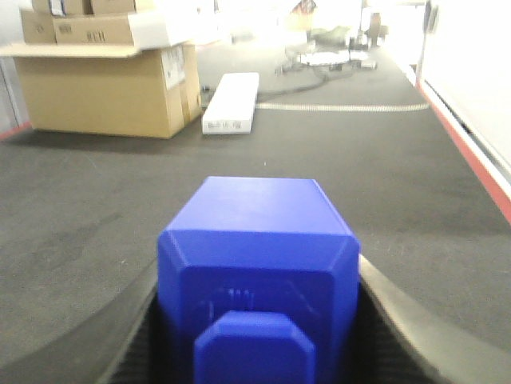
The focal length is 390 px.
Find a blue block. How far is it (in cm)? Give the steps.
Position in the image: (252, 244)
Endpoints: (159, 279), (358, 281)
Size in pixels = √((358 − 159)² + (281 − 279)²) = 199 px
Actual size ≈ 4.6 cm
Depth = focal length × actual size / size in pixels = 390 × 4.6 / 199 = 9.0 cm
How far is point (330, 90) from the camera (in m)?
1.541
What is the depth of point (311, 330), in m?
0.086
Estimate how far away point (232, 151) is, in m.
1.012
